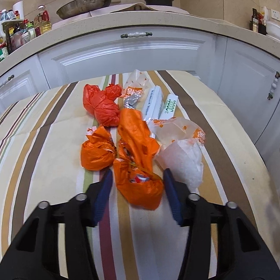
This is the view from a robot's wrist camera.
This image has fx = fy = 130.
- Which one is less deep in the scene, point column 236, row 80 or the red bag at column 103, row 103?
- the red bag at column 103, row 103
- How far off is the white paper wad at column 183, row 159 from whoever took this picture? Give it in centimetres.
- approx. 11.6 centimetres
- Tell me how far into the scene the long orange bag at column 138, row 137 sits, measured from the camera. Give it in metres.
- approx. 0.108 metres
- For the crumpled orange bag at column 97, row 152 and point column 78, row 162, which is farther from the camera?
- point column 78, row 162
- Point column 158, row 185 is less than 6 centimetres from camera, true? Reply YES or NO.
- NO
